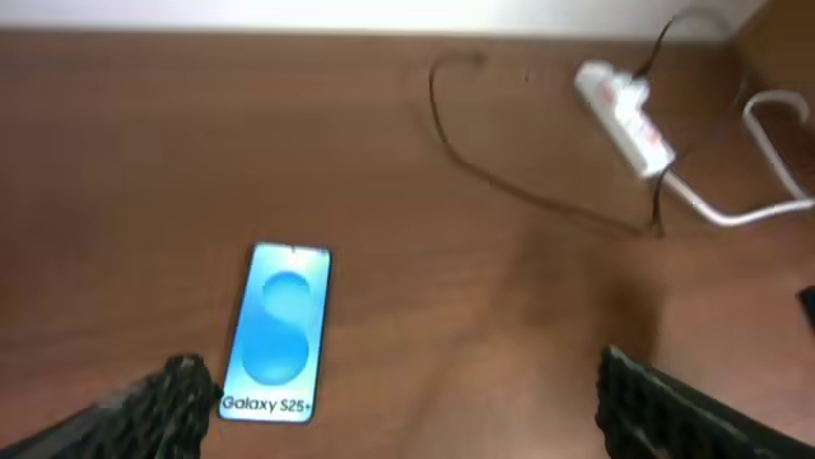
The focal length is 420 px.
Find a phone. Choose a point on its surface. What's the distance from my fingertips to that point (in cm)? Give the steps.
Where the fingertips would meet: at (404, 376), depth: about 9.5 cm
Phone: at (270, 384), depth: about 33.9 cm
Forward = object depth - fingertip depth = 33.9 - 9.5 = 24.4 cm
Right of the fingertips: about -11.3 cm
Down from the fingertips: about 9.3 cm
Total distance = sqrt(forward^2 + right^2 + down^2) = sqrt(24.4^2 + (-11.3)^2 + 9.3^2) = 28.5 cm
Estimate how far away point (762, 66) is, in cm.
81.7
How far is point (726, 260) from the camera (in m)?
0.546
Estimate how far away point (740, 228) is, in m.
0.586
